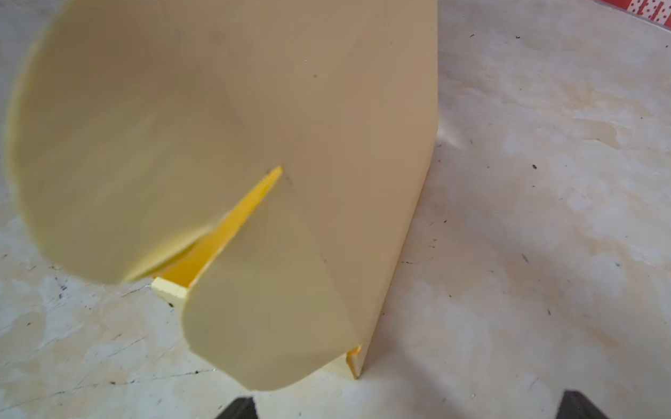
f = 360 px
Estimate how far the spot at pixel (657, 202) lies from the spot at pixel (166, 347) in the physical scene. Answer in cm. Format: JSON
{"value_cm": 32.4}
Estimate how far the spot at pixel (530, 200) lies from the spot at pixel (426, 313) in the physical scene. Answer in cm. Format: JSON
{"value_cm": 11.0}
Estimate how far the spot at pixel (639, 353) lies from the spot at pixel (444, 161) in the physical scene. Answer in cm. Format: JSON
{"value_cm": 16.5}
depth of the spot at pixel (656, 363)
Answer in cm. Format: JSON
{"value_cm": 16.2}
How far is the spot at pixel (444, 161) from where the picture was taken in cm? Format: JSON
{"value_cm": 26.2}
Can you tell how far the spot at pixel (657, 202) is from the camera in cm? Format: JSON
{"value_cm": 21.6}
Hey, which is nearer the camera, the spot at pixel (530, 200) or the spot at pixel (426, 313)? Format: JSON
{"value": "spot at pixel (426, 313)"}
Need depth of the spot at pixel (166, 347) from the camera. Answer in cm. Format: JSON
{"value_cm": 21.4}
